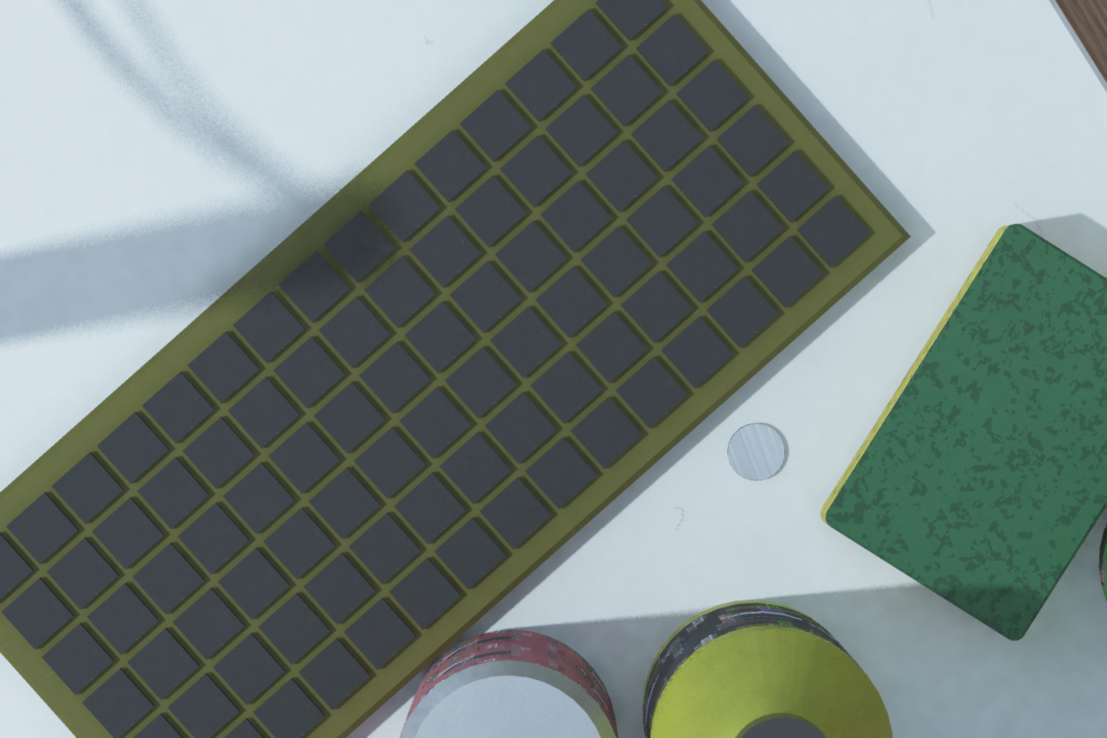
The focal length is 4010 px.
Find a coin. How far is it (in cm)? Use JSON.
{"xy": [756, 451], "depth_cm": 127.0}
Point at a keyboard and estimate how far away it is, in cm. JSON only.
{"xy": [430, 384], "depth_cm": 125.8}
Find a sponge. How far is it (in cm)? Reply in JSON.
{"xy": [992, 439], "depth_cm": 124.1}
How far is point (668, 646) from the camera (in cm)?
124.6
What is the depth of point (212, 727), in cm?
125.6
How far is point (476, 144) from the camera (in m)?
1.257
